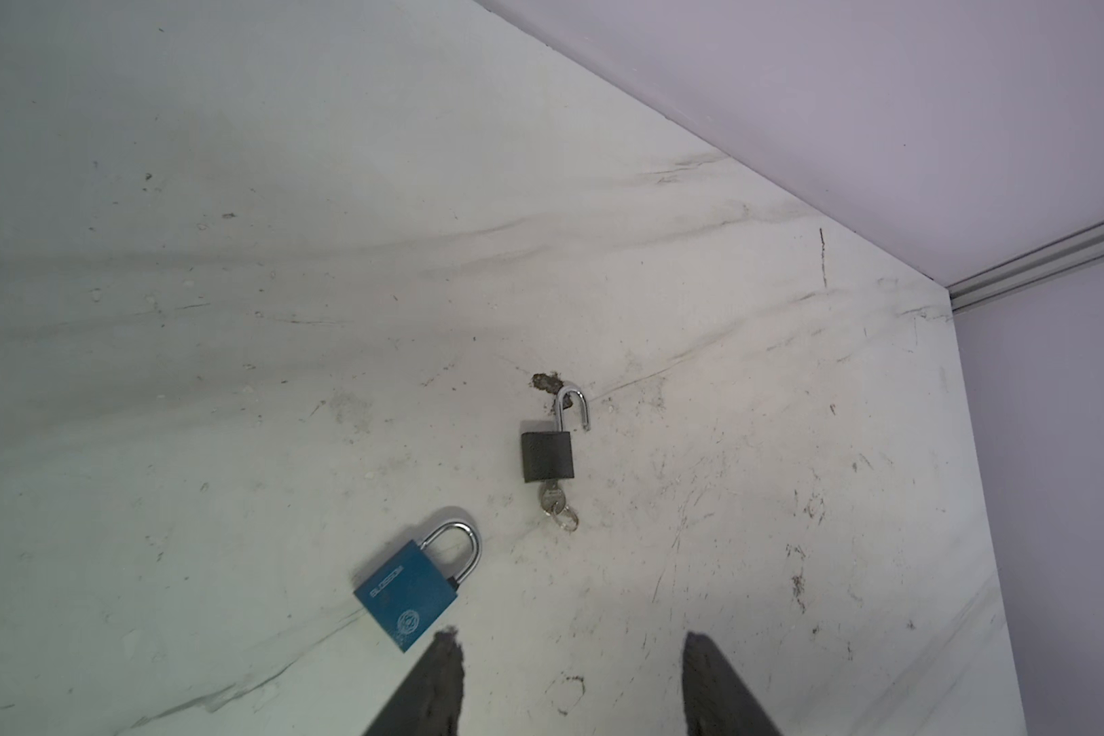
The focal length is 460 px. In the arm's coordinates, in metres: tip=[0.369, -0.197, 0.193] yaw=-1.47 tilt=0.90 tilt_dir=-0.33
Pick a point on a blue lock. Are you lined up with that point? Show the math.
Blue lock: pixel (409, 595)
Going straight down, the gripper lands at: (422, 610)
Gap right in the image ≈ -0.007 m
Gap up in the image ≈ 0.007 m
Image right, in the arm's axes = (cos(yaw), sin(yaw)) = (cos(-1.47), sin(-1.47)) = (0.101, -0.995)
Image up, in the arm's axes = (-sin(yaw), cos(yaw)) = (0.995, 0.101)
Move = gap right * image right + gap up * image up = -0.007 * (0.101, -0.995) + 0.007 * (0.995, 0.101) = (0.006, 0.008) m
New position = tip + move = (0.369, -0.197) + (0.006, 0.008) = (0.375, -0.189) m
Length of the move = sqrt(0.006^2 + 0.008^2) = 0.010 m
Lined up (within 0.02 m)? 0.010 < 0.02, so yes
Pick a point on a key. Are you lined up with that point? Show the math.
Key: pixel (551, 504)
Going straight down, the gripper lands at: (422, 610)
Gap right in the image ≈ 0.073 m
Gap up in the image ≈ 0.054 m
Image right, in the arm's axes = (cos(yaw), sin(yaw)) = (cos(-1.47), sin(-1.47)) = (0.101, -0.995)
Image up, in the arm's axes = (-sin(yaw), cos(yaw)) = (0.995, 0.101)
Move = gap right * image right + gap up * image up = 0.073 * (0.101, -0.995) + 0.054 * (0.995, 0.101) = (0.061, -0.067) m
New position = tip + move = (0.369, -0.197) + (0.061, -0.067) = (0.430, -0.264) m
Length of the move = sqrt(0.061^2 + (-0.067)^2) = 0.091 m
Lined up (within 0.02 m)? 0.091 >= 0.02, so no
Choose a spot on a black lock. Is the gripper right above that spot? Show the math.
Black lock: pixel (548, 456)
Going straight down, the gripper lands at: (422, 610)
Gap right in the image ≈ 0.066 m
Gap up in the image ≈ 0.080 m
Image right, in the arm's axes = (cos(yaw), sin(yaw)) = (cos(-1.47), sin(-1.47)) = (0.101, -0.995)
Image up, in the arm's axes = (-sin(yaw), cos(yaw)) = (0.995, 0.101)
Move = gap right * image right + gap up * image up = 0.066 * (0.101, -0.995) + 0.080 * (0.995, 0.101) = (0.086, -0.058) m
New position = tip + move = (0.369, -0.197) + (0.086, -0.058) = (0.455, -0.255) m
Length of the move = sqrt(0.086^2 + (-0.058)^2) = 0.104 m
Lined up (within 0.02 m)? 0.104 >= 0.02, so no
